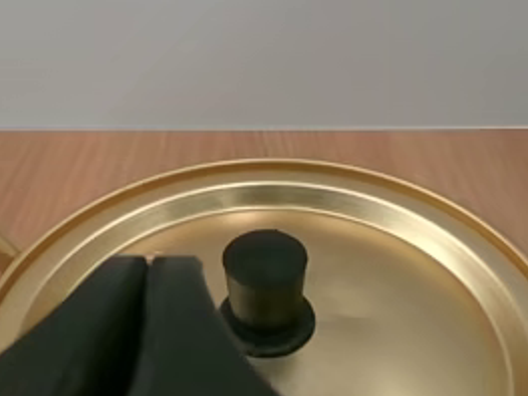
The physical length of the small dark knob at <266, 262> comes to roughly three centimetres.
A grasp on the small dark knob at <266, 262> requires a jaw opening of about two centimetres.
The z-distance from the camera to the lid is twenty-one centimetres.
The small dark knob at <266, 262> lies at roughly twenty centimetres from the camera.
